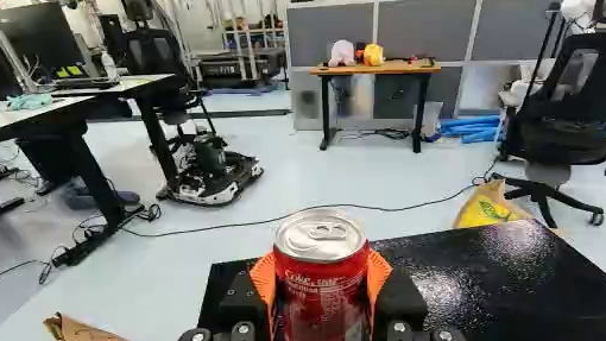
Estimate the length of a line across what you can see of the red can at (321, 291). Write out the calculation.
Real size ≈ 4.5 cm
Edges: (284, 291), (359, 291)
Size in pixels = 359 − 284 = 75 px
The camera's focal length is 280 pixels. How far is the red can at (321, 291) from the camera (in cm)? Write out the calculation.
Distance = focal length × real size / size in pixels = 280 × 4.5 / 75 = 16.8 cm
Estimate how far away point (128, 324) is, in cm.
123.0
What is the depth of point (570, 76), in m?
1.309
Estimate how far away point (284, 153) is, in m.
2.743
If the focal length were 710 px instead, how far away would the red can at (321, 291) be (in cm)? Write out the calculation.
Distance = focal length × real size / size in pixels = 710 × 4.5 / 75 = 42.6 cm
